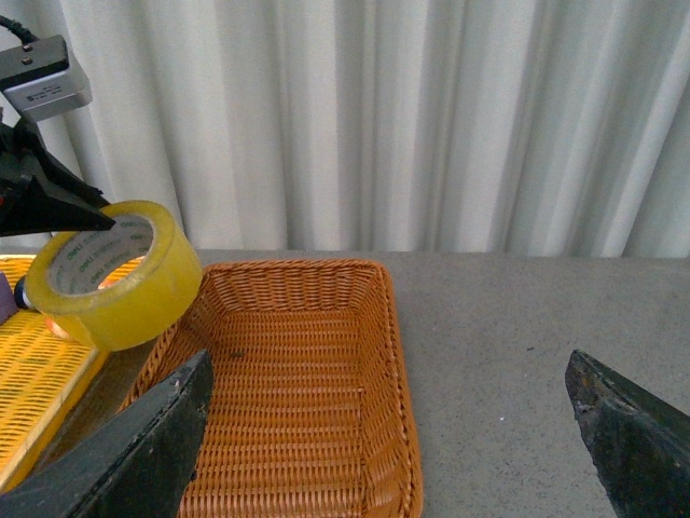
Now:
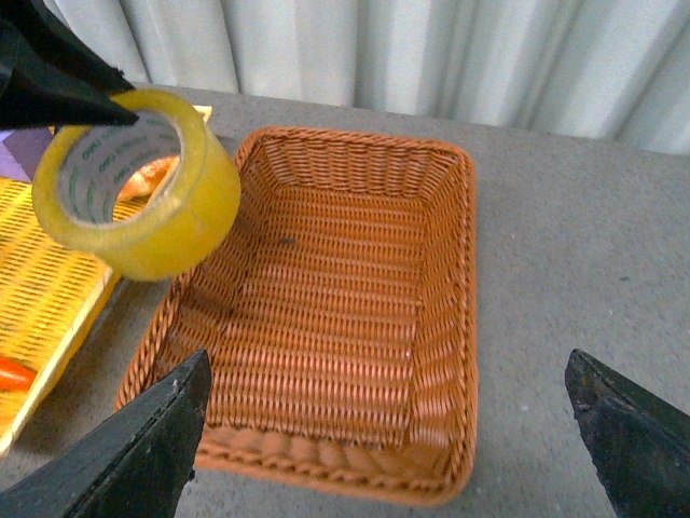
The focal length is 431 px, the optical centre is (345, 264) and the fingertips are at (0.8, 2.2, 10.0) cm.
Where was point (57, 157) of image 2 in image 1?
[47, 258]
